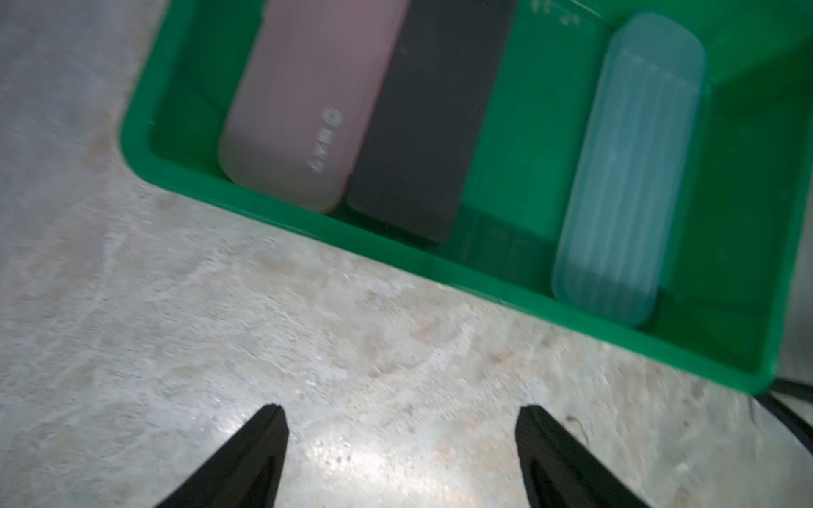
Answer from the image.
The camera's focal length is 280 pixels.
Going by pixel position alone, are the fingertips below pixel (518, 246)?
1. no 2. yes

2

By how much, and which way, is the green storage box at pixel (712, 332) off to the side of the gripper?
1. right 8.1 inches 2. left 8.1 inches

1

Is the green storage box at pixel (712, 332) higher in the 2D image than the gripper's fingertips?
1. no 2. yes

2

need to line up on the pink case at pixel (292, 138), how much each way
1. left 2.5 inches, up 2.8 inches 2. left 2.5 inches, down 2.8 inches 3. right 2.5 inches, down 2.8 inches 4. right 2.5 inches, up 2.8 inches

1

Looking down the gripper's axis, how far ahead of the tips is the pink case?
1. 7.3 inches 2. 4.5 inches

2

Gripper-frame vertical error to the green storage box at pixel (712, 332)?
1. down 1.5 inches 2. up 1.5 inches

1

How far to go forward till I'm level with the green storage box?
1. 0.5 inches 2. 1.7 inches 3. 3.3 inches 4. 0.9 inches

3

